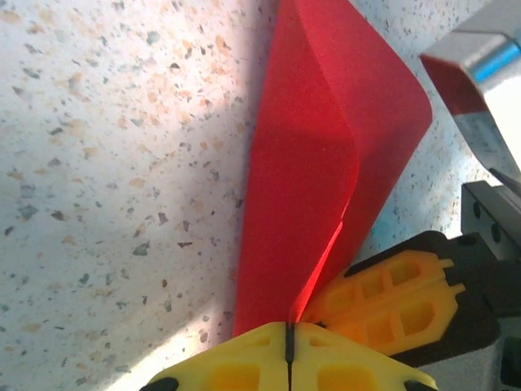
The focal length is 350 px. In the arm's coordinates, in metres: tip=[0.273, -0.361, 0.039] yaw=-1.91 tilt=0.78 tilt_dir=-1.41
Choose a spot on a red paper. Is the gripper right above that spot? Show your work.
Red paper: pixel (343, 118)
Going straight down, the gripper lands at: (248, 316)
Error right in the image ≈ 0.028 m
Error up in the image ≈ 0.061 m
Image right, in the arm's axes = (cos(yaw), sin(yaw)) = (cos(-1.91), sin(-1.91)) = (-0.333, -0.943)
Image up, in the arm's axes = (-sin(yaw), cos(yaw)) = (0.943, -0.333)
Move = error right × image right + error up × image up = 0.028 × (-0.333, -0.943) + 0.061 × (0.943, -0.333) = (0.048, -0.047) m
Target = tip + move = (0.273, -0.361) + (0.048, -0.047) = (0.321, -0.408) m
Distance to move = √(0.048² + (-0.047)²) = 0.067 m
Lined up (within 0.02 m)? 0.067 ≥ 0.02, so no
